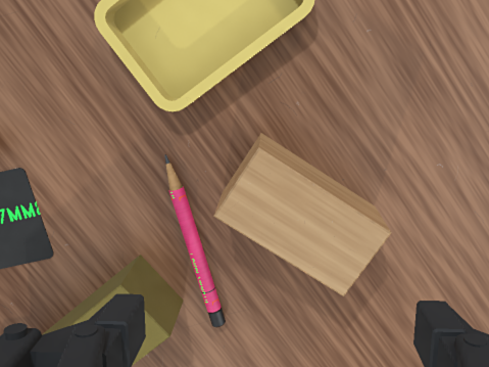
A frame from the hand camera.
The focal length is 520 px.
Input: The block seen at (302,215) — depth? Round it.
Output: 24 centimetres
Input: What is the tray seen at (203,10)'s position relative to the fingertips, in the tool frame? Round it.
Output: left: 4 centimetres / up: 9 centimetres / forward: 15 centimetres
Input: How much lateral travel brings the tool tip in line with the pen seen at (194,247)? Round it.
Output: left: 5 centimetres
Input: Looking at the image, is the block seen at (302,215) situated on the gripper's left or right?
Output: right
